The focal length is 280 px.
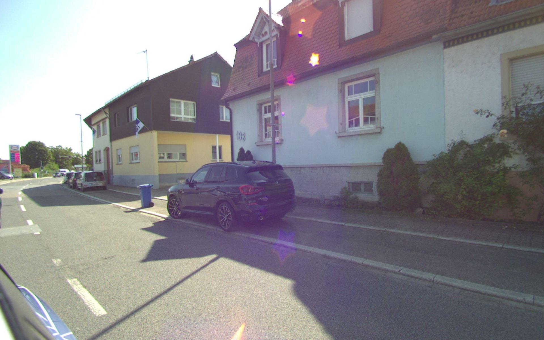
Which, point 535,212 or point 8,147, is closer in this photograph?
point 535,212

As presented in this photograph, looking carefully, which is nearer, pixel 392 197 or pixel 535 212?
pixel 535 212

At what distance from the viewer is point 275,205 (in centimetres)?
662

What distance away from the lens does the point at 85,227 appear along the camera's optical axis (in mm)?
8102

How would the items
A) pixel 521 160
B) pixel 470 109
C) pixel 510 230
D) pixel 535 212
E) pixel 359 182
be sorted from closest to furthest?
pixel 510 230, pixel 535 212, pixel 521 160, pixel 470 109, pixel 359 182

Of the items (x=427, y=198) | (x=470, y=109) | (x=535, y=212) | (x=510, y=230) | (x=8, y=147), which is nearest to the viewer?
(x=510, y=230)

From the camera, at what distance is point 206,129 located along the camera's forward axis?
2297cm

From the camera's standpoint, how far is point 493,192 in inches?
245

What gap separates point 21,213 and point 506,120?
16.1 metres

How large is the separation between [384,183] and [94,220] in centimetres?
924

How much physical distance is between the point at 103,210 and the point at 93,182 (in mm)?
11582

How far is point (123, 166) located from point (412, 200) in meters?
24.1

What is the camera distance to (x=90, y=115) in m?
29.4

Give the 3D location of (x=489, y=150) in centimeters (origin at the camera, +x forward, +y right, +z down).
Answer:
(655, 514, -41)

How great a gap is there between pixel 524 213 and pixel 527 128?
1875 millimetres

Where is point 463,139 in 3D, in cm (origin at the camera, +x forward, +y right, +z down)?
(711, 493, -71)

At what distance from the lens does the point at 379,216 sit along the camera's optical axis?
749 centimetres

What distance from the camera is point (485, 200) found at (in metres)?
6.42

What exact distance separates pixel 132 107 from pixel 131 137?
2459mm

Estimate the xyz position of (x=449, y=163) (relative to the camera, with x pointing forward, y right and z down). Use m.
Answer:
(7.01, 4.50, -0.13)

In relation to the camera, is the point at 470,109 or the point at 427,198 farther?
the point at 427,198

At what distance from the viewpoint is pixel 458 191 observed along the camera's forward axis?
661cm

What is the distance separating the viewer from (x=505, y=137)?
6543 millimetres
